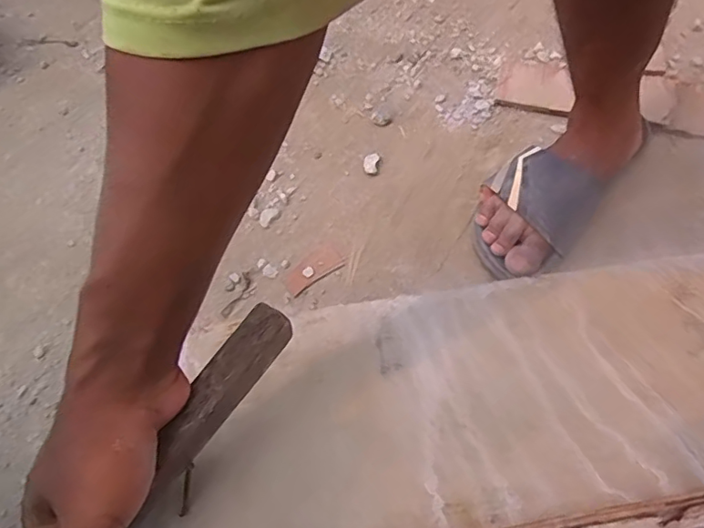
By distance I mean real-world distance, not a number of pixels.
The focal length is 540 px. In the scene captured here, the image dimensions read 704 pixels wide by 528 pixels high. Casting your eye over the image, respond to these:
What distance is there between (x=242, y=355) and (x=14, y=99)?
618 millimetres

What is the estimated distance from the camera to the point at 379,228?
0.648 meters

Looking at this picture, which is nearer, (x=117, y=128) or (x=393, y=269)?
(x=117, y=128)

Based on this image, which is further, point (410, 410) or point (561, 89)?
point (561, 89)

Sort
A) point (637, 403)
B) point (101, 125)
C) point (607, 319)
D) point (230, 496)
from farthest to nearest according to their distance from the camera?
point (101, 125), point (607, 319), point (637, 403), point (230, 496)

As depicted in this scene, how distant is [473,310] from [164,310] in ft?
1.076

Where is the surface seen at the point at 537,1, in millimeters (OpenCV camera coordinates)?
(287, -405, 838)

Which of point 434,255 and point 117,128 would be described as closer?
point 117,128

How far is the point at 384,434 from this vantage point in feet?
1.283

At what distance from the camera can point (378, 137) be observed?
711mm

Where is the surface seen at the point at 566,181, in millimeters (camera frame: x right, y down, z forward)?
(239, -92, 606)

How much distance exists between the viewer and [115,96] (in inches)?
9.80

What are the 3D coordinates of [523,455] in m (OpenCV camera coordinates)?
(0.117, 0.131, 0.373)

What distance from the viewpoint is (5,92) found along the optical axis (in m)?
0.745

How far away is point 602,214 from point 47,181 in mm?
702

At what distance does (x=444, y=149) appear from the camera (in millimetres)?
708

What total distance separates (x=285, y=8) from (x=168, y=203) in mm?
105

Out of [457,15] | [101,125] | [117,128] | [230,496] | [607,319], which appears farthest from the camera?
[457,15]

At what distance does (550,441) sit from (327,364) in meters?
0.187

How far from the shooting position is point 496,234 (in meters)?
0.625

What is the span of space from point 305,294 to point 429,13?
19.63 inches

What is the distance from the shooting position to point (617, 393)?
42.2cm

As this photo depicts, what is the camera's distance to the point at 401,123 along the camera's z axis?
0.723 meters
